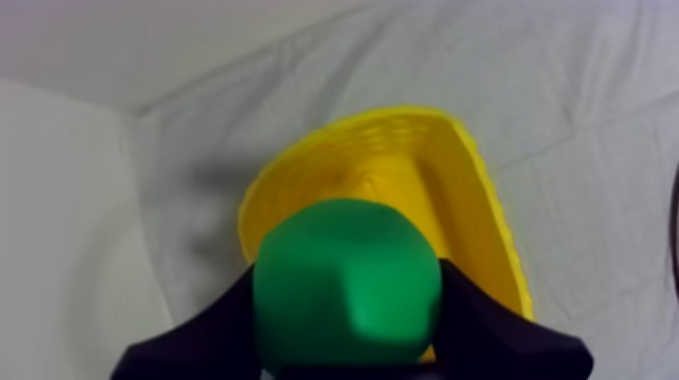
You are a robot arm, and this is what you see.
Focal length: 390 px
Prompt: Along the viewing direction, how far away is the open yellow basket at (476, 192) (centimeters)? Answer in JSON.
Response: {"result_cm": 27.8}

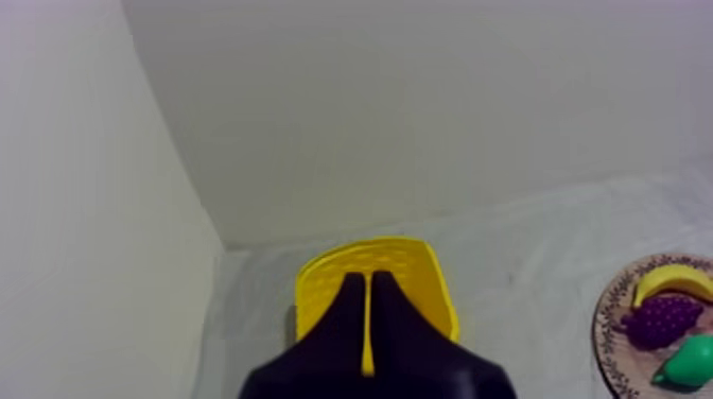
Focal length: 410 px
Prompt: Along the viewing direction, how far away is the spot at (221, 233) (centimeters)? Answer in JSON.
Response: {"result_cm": 79.2}

